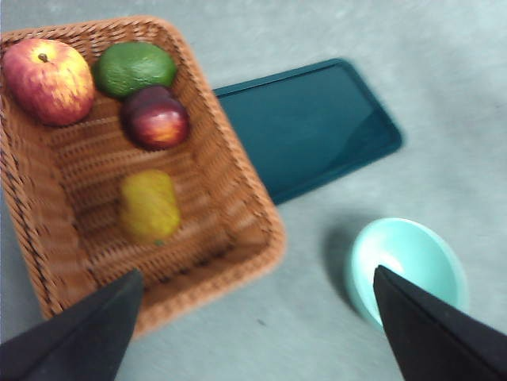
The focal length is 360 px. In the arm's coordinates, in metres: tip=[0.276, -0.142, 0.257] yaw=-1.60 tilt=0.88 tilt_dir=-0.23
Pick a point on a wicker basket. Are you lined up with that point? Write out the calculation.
Wicker basket: at (245, 206)
Where the gripper would land if it went straight down: (201, 347)
Error right in the image ≈ 0.029 m
Error up in the image ≈ 0.120 m
Image right, in the arm's axes = (cos(yaw), sin(yaw)) = (cos(-1.60), sin(-1.60)) = (-0.029, -1.000)
Image up, in the arm's axes = (-sin(yaw), cos(yaw)) = (1.000, -0.029)
Move = error right × image right + error up × image up = 0.029 × (-0.029, -1.000) + 0.120 × (1.000, -0.029) = (0.119, -0.032) m
Target = tip + move = (0.276, -0.142) + (0.119, -0.032) = (0.395, -0.174) m
Distance to move = √(0.119² + (-0.032)²) = 0.123 m
Lined up (within 0.02 m)? 0.123 ≥ 0.02, so no
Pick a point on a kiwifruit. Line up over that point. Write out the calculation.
Kiwifruit: at (149, 206)
Where the gripper would land if it went straight down: (201, 347)
Error right in the image ≈ -0.058 m
Error up in the image ≈ 0.104 m
Image right, in the arm's axes = (cos(yaw), sin(yaw)) = (cos(-1.60), sin(-1.60)) = (-0.029, -1.000)
Image up, in the arm's axes = (-sin(yaw), cos(yaw)) = (1.000, -0.029)
Move = error right × image right + error up × image up = -0.058 × (-0.029, -1.000) + 0.104 × (1.000, -0.029) = (0.106, 0.055) m
Target = tip + move = (0.276, -0.142) + (0.106, 0.055) = (0.382, -0.087) m
Distance to move = √(0.106² + 0.055²) = 0.119 m
Lined up before moving (within 0.02 m)? 0.119 ≥ 0.02, so no
